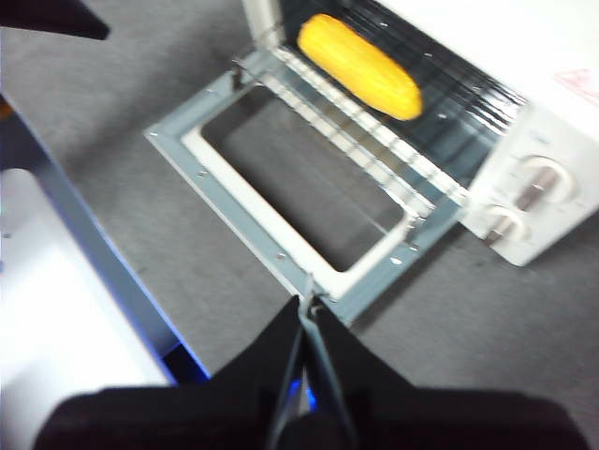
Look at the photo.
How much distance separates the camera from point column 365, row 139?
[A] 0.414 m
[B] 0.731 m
A
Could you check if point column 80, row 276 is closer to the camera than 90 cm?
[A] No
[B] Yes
B
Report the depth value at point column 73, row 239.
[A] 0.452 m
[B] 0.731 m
A
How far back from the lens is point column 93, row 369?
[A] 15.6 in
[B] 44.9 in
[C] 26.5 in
A
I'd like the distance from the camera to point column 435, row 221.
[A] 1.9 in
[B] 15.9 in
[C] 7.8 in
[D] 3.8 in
B
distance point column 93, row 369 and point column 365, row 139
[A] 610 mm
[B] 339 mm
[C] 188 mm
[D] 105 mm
B
